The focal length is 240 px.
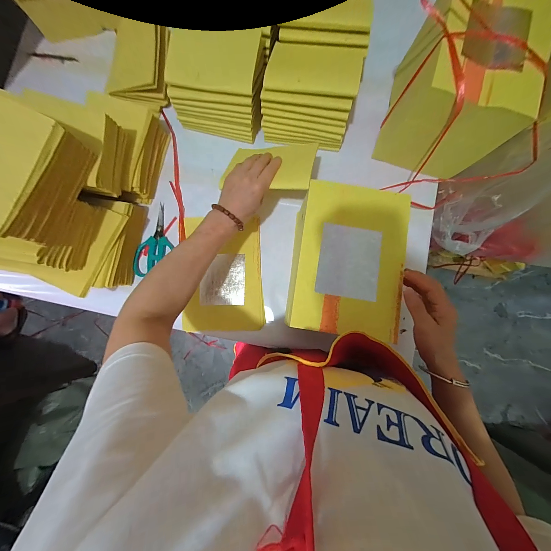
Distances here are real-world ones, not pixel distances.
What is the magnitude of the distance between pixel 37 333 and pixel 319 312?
194.7 cm

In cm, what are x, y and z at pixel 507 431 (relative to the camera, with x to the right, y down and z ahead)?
(116.2, 78.4, 118.0)

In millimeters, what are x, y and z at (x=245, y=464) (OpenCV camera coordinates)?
(-21, 131, 162)

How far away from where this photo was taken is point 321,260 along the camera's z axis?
35.1 centimetres

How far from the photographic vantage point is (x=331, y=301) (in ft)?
1.107

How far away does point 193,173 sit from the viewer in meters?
0.508

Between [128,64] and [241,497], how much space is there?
30.27 inches

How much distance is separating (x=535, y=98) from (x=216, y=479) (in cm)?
58.9

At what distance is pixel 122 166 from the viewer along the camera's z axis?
434 millimetres

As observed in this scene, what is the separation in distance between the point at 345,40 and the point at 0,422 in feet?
7.301

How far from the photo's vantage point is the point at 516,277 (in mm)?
1352

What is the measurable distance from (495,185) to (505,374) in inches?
54.94

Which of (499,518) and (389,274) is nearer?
(499,518)

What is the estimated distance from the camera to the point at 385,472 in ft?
0.547

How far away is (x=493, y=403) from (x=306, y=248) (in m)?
1.707

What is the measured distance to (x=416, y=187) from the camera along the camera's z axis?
49.4 centimetres

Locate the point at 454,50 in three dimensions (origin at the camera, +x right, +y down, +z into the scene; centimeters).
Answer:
(24.5, -30.8, 32.3)

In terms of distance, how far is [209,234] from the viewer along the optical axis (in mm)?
354

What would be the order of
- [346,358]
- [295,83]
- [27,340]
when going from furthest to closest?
[27,340] → [295,83] → [346,358]

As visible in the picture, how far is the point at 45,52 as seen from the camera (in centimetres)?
55.9

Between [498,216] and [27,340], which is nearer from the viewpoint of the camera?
[498,216]

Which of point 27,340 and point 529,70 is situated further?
point 27,340

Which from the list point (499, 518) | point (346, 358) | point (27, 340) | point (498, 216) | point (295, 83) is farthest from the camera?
point (27, 340)
